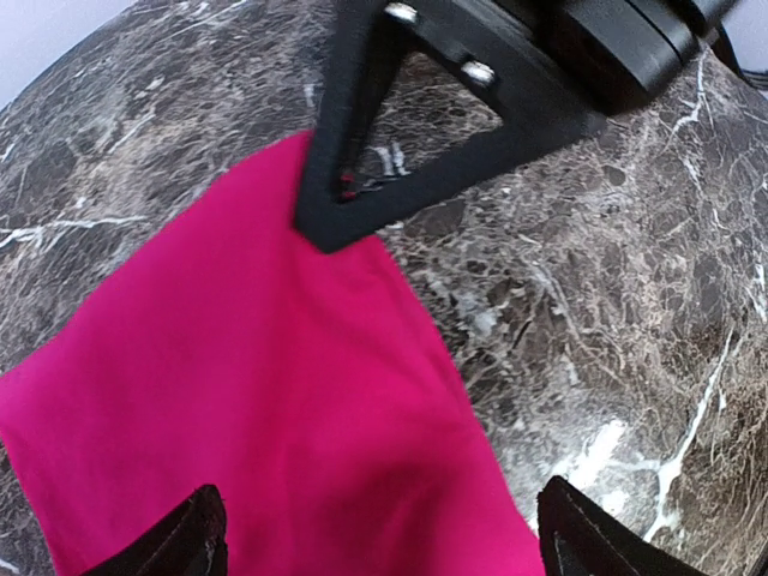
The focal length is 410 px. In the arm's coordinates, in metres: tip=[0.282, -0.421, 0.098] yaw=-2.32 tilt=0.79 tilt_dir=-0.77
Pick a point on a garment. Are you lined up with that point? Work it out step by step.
Garment: at (355, 491)
Where the gripper would land if it went straight down: (380, 482)
Error right in the image ≈ -0.010 m
Error up in the image ≈ -0.004 m
Image right, in the arm's axes = (cos(yaw), sin(yaw)) = (cos(-2.32), sin(-2.32)) = (-0.681, -0.732)
Image up, in the arm's axes = (-sin(yaw), cos(yaw)) = (0.732, -0.681)
Move = error right × image right + error up × image up = -0.010 × (-0.681, -0.732) + (-0.004) × (0.732, -0.681) = (0.004, 0.010) m
New position = tip + move = (0.282, -0.421) + (0.004, 0.010) = (0.286, -0.411) m
Distance to move = √(0.004² + 0.010²) = 0.011 m
Lined up (within 0.02 m)? 0.011 < 0.02, so yes
